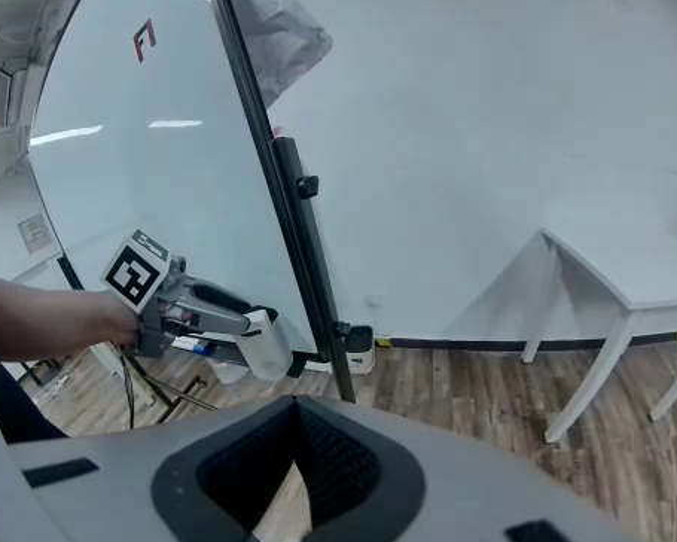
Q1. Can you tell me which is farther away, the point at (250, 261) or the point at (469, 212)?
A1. point at (469, 212)

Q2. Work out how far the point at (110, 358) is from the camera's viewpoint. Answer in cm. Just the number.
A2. 97.0

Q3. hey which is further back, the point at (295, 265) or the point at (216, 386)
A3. point at (216, 386)

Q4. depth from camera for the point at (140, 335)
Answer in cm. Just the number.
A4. 21.1

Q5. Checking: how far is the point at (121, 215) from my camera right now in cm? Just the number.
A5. 34.6

